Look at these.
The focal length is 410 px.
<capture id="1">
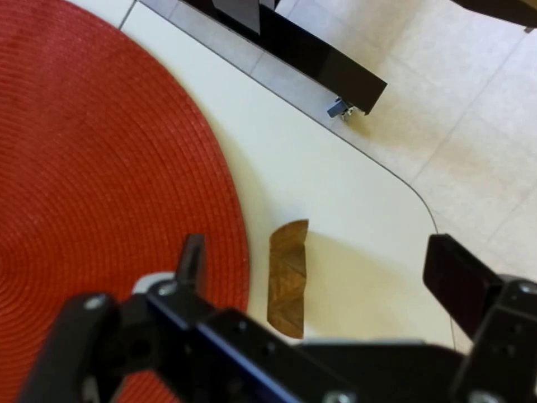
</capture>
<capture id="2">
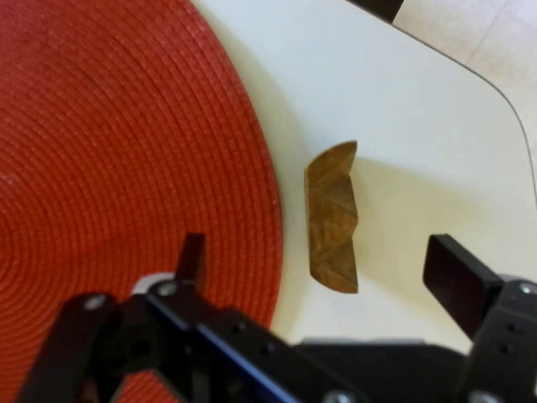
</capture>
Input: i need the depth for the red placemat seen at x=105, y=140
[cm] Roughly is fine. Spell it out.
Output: Twenty-one centimetres
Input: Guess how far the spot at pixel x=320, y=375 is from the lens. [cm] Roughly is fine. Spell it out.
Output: Eight centimetres
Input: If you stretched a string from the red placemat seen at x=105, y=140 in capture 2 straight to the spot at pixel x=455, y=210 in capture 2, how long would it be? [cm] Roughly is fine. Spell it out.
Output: Eighteen centimetres
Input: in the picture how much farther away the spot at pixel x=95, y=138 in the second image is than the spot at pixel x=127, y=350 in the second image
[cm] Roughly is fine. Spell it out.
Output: Ten centimetres
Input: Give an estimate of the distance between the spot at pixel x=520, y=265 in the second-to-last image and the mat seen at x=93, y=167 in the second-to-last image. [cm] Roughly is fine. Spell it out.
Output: One hundred thirteen centimetres
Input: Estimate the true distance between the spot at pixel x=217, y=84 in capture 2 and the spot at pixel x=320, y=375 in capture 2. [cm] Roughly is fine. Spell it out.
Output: Sixteen centimetres
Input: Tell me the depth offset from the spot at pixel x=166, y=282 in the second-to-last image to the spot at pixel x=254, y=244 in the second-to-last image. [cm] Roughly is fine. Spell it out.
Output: Sixteen centimetres
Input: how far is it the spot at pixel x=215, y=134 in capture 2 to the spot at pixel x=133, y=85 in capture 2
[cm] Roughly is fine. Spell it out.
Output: Five centimetres
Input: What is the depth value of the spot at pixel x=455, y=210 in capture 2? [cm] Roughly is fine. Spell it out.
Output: Twenty-two centimetres
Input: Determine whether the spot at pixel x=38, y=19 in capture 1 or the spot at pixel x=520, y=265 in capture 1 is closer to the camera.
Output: The spot at pixel x=38, y=19 in capture 1
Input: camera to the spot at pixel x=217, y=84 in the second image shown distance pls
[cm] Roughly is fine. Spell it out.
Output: Twenty centimetres
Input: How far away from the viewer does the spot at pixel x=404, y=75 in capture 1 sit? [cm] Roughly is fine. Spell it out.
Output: One hundred two centimetres
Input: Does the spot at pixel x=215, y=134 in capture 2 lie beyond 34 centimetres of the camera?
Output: Nope
